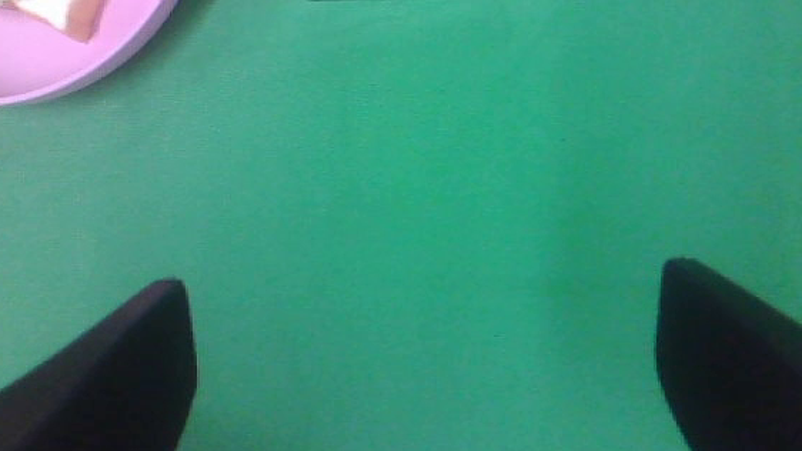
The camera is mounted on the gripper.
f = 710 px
hmm, the plate seen at (16,60)... left of my hand or right?
left

How much further along its pointing direction must the tool tip go to reach the level of the plate seen at (16,60) in cm? Number only.
27

